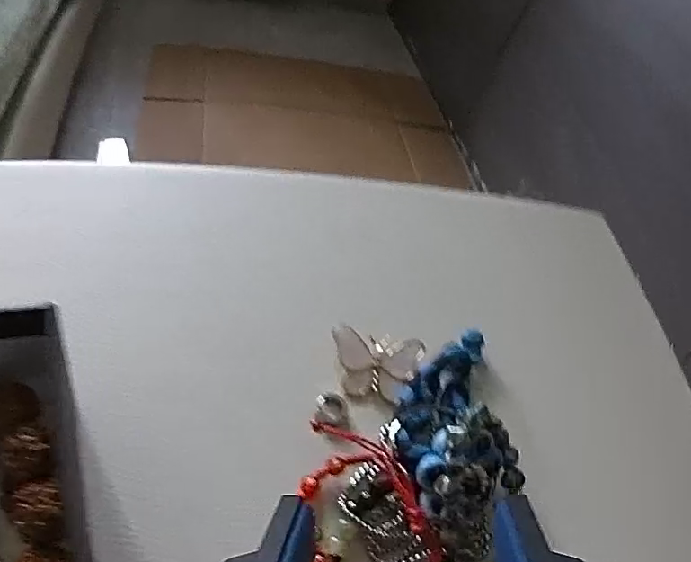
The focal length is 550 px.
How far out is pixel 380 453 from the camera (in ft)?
0.631

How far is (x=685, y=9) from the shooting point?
617mm

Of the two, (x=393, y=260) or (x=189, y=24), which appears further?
(x=189, y=24)

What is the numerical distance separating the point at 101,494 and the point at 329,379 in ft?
0.332

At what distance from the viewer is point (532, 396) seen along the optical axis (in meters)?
0.246

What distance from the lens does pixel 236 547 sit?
17.0cm

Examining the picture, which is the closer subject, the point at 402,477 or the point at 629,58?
the point at 402,477

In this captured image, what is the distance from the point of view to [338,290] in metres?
0.254

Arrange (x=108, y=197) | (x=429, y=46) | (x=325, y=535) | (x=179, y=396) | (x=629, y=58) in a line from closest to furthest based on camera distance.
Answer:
(x=325, y=535) → (x=179, y=396) → (x=108, y=197) → (x=629, y=58) → (x=429, y=46)

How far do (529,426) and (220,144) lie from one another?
87.8 cm

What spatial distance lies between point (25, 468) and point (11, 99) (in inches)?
22.06

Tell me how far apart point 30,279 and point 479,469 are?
0.656 ft

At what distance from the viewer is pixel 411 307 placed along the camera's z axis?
25.9cm

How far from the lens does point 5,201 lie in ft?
0.760

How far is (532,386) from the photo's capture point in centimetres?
25.1

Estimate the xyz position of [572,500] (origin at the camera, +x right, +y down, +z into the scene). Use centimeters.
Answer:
(10.0, 9.5, 21.6)

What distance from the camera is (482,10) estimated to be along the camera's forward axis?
111.4 centimetres

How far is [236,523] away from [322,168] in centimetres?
89.4

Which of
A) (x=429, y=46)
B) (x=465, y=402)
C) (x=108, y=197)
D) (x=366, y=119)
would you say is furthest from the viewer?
(x=429, y=46)

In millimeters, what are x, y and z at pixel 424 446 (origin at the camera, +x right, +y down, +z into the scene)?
(29, 62, 200)

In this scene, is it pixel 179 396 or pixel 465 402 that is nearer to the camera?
pixel 179 396

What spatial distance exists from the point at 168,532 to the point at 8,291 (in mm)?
122

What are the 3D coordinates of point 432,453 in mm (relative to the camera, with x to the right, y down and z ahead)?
(31, 62, 191)
